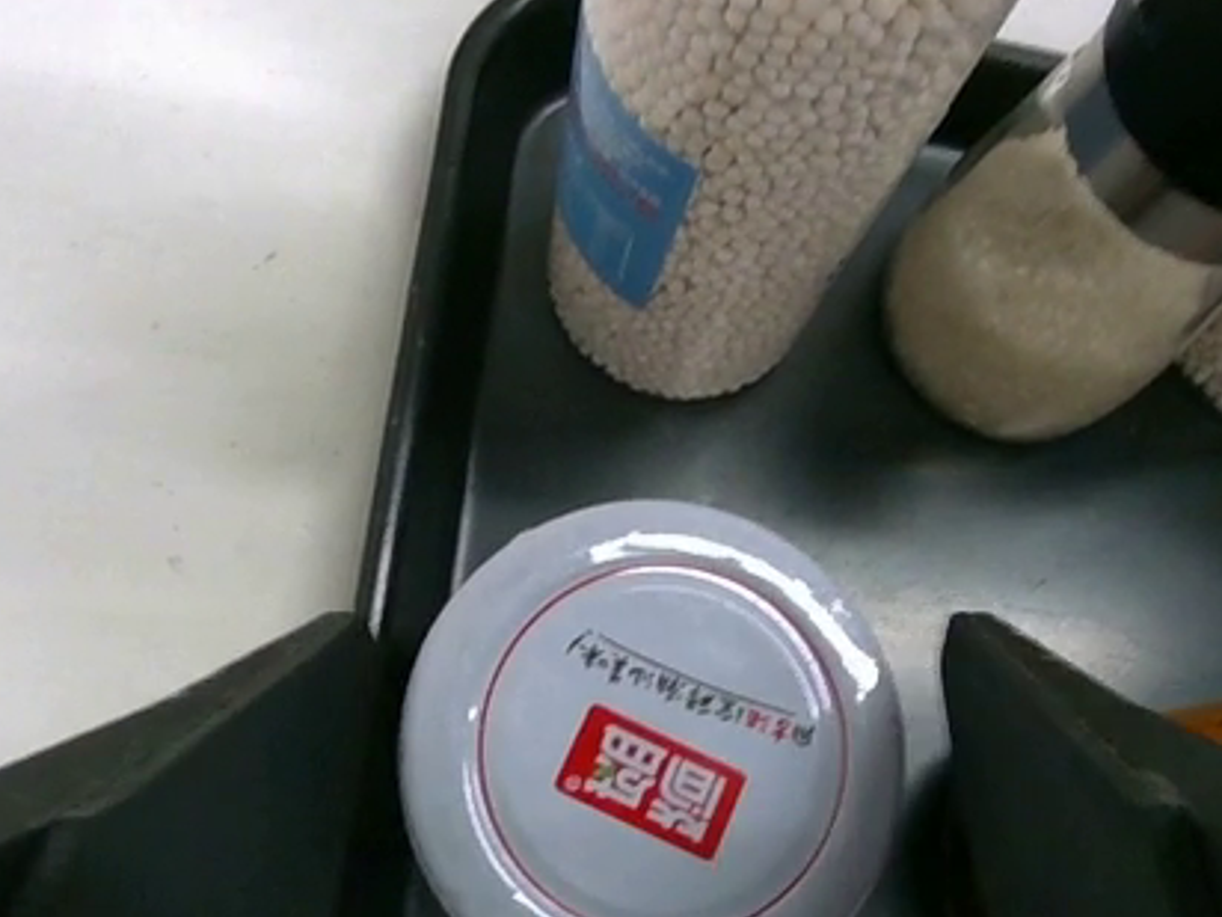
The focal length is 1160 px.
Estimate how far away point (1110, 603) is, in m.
0.261
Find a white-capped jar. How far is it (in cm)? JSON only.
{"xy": [656, 752], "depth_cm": 13.7}
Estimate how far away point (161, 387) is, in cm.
23.4
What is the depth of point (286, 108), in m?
0.256
